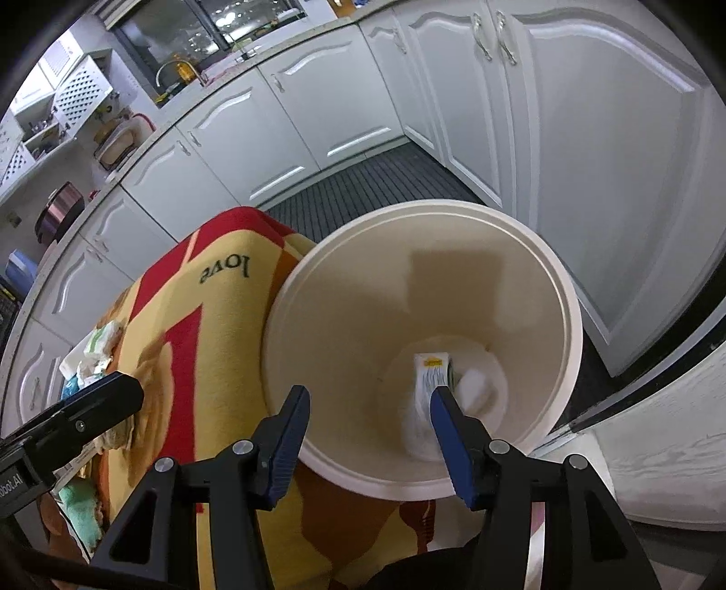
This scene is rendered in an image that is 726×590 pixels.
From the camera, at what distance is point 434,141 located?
34.00 inches

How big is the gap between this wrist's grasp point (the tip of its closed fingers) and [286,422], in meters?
0.049

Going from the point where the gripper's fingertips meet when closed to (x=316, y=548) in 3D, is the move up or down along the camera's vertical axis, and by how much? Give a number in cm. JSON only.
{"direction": "down", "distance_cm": 13.3}

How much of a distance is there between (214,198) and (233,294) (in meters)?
1.358

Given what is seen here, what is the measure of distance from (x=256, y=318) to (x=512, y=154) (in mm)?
595

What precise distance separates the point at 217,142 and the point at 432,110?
3.133 ft

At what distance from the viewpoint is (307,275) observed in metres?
0.282

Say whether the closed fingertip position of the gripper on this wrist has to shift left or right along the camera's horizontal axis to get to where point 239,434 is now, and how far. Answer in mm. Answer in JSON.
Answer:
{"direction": "left", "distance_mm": 79}

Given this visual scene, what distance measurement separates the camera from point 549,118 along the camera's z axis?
286 millimetres

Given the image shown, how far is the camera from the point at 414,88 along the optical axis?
711mm

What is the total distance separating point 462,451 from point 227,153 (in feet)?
4.746

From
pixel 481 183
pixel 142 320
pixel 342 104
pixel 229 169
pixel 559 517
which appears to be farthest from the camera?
pixel 229 169

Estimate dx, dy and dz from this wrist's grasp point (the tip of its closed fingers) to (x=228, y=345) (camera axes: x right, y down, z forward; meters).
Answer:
(-0.097, -0.021, 0.051)

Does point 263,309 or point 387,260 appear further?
point 387,260

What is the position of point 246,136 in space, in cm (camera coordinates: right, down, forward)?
(-54.9, -85.9, 99.6)

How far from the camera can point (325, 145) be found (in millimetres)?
1148

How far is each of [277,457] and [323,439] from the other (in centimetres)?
14.8

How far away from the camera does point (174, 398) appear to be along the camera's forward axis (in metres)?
0.164

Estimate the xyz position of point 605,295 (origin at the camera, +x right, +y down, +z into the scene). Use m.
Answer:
(0.441, -0.051, 0.373)

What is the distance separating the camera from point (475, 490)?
0.062m

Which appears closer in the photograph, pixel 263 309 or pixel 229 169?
pixel 263 309

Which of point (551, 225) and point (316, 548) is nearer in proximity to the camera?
point (316, 548)

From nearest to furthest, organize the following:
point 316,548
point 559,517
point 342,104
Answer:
1. point 559,517
2. point 316,548
3. point 342,104

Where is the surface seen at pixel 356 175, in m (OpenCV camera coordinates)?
(-0.039, -0.698, 1.199)

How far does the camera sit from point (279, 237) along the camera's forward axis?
0.303 m

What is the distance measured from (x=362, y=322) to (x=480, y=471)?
11.62 inches

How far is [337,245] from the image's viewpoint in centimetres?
28.7
